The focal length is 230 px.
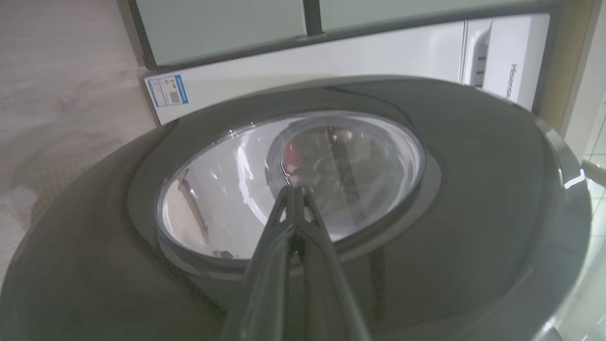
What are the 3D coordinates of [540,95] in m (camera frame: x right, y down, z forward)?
(0.376, -0.110, 0.344)

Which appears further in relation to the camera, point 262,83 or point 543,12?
point 262,83

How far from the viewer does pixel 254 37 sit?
0.447 meters

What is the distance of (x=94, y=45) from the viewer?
48.9cm

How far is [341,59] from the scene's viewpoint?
41.0 centimetres

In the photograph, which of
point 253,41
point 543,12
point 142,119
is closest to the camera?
point 543,12

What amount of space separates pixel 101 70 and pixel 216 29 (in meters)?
0.292

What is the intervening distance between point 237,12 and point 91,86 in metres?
0.366

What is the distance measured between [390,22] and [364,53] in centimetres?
6.0

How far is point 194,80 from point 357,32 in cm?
36.6

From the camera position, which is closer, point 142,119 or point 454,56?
point 454,56

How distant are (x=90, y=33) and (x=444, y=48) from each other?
70.9 cm

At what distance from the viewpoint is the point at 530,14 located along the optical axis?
30.6 centimetres

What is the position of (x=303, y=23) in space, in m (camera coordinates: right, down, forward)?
(0.002, -0.254, 0.411)

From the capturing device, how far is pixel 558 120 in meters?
0.362

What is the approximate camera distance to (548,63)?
0.329 m

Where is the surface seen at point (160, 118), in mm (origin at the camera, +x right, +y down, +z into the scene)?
(-371, -123, 597)

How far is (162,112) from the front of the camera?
58.6 centimetres

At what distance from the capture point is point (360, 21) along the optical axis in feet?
1.240

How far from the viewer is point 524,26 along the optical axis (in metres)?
0.314

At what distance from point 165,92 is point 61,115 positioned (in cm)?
20.6

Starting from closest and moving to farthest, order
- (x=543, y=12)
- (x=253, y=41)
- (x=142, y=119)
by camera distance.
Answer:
(x=543, y=12) → (x=253, y=41) → (x=142, y=119)

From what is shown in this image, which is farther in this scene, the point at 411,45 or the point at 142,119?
the point at 142,119
